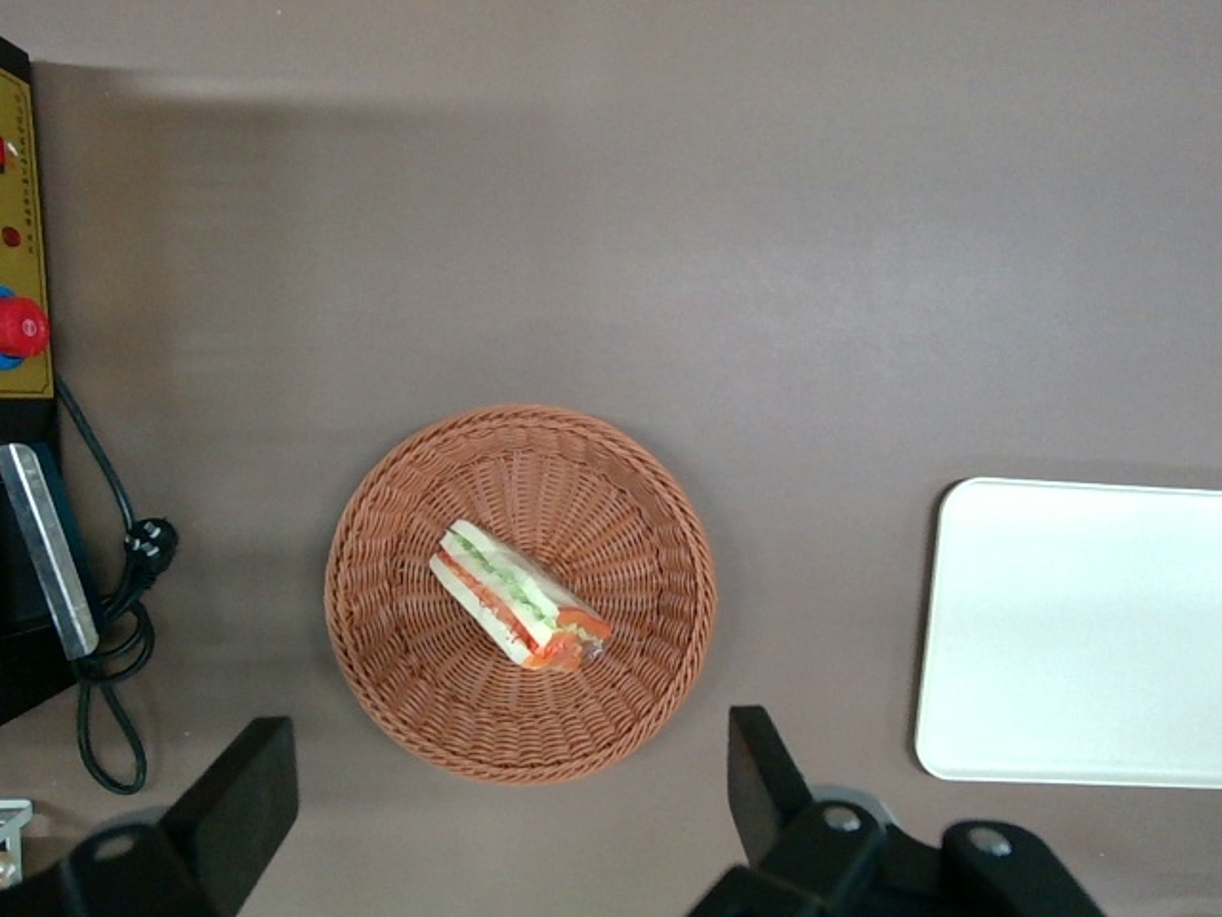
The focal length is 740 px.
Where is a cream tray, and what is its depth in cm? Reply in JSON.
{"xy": [1079, 629], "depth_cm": 63.8}
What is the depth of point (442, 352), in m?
0.594
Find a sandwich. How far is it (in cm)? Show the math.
Location: (516, 597)
Endpoints: (489, 636), (541, 570)
Size in the image = sqrt((541 - 489)**2 + (636 - 570)**2) = 84 px
Actual size ~ 5.8 cm
Distance = focal length * actual size / size in the image = 740 * 5.8 / 84 = 51.1 cm
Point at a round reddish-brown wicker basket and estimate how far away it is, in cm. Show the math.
Location: (392, 677)
Endpoints: (325, 595), (716, 595)
Size in the image = 716 - 325 = 391 px
Actual size ~ 29.4 cm
Distance = focal length * actual size / size in the image = 740 * 29.4 / 391 = 55.6 cm
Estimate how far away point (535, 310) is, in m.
0.594
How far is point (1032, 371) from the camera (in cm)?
61.7
